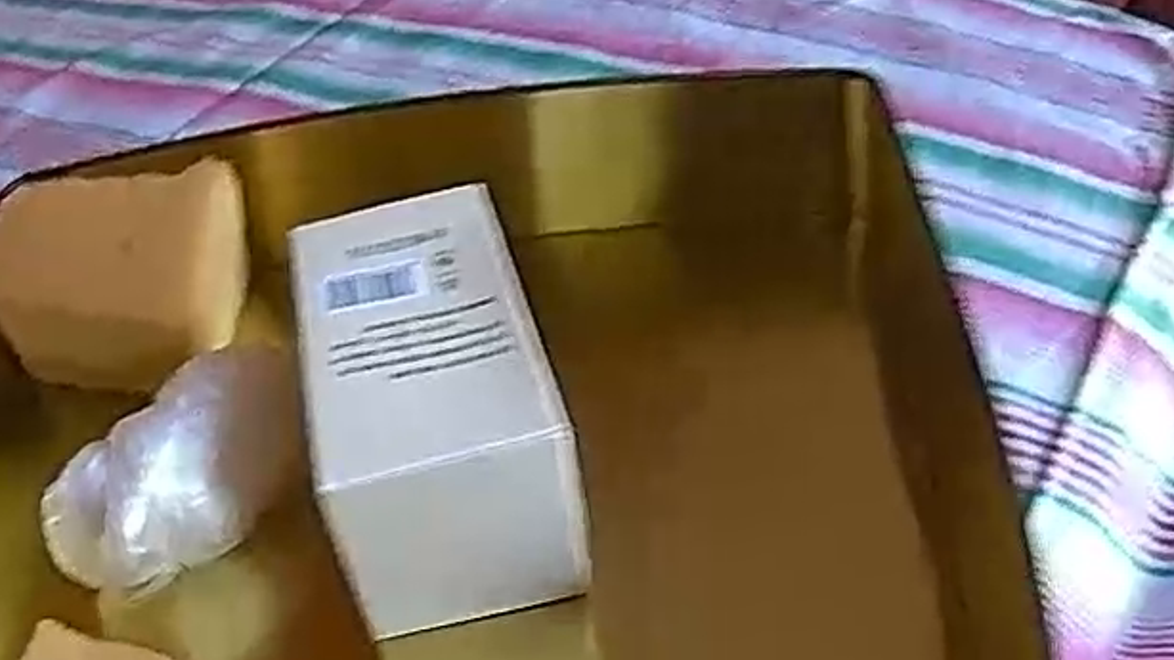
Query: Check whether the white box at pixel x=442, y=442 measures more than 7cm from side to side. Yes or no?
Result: no
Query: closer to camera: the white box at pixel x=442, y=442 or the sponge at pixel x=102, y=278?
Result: the white box
